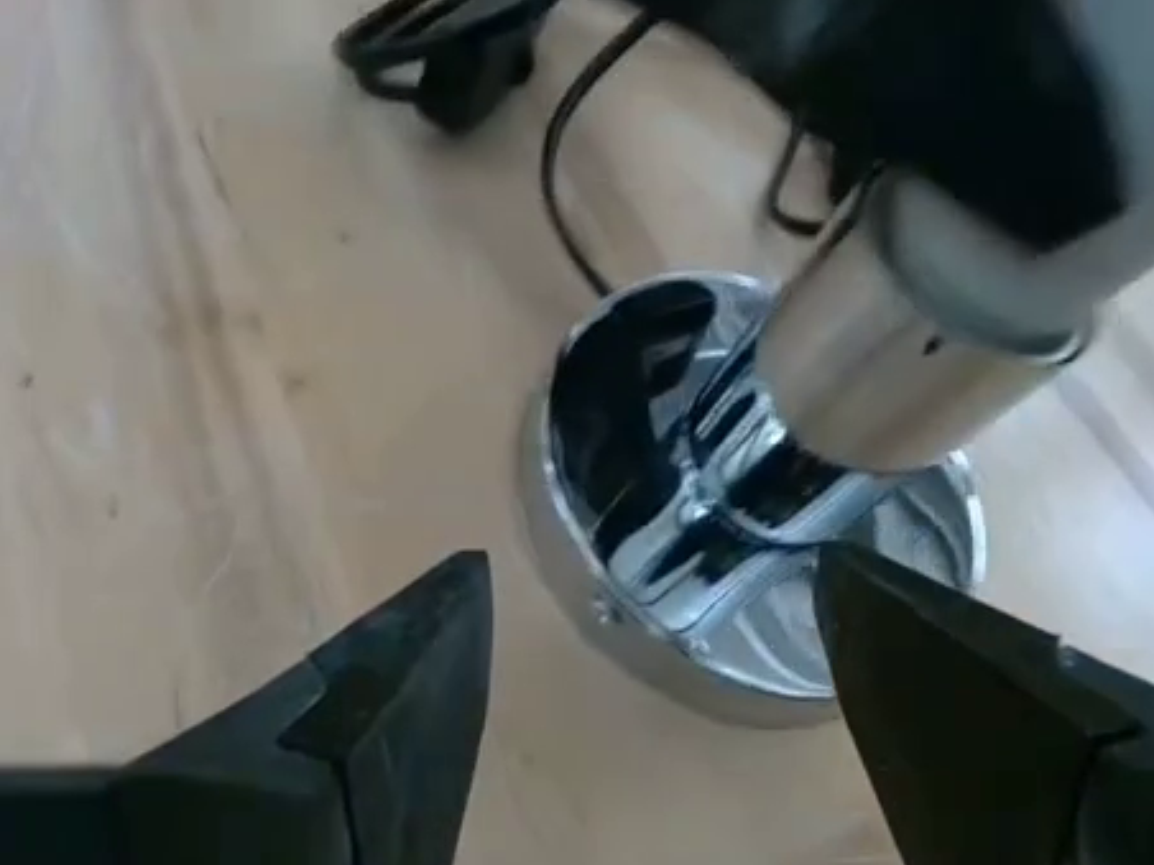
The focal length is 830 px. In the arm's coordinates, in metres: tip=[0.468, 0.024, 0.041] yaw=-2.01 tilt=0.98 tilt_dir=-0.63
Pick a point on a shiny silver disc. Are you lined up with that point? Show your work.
Shiny silver disc: pixel (754, 570)
Where the gripper would land if lowered straight down: (573, 701)
Error right in the picture ≈ 0.029 m
Error up in the picture ≈ 0.021 m
Picture right, in the arm's axes = (cos(yaw), sin(yaw)) = (cos(-2.01), sin(-2.01)) = (-0.425, -0.905)
Picture up, in the arm's axes = (-sin(yaw), cos(yaw)) = (0.905, -0.425)
Move = error right × picture right + error up × picture up = 0.029 × (-0.425, -0.905) + 0.021 × (0.905, -0.425) = (0.007, -0.035) m
Goal = tip + move = (0.468, 0.024) + (0.007, -0.035) = (0.475, -0.011) m
Length of the move = √(0.007² + (-0.035)²) = 0.036 m
Lined up (within 0.02 m)? 0.036 ≥ 0.02, so no
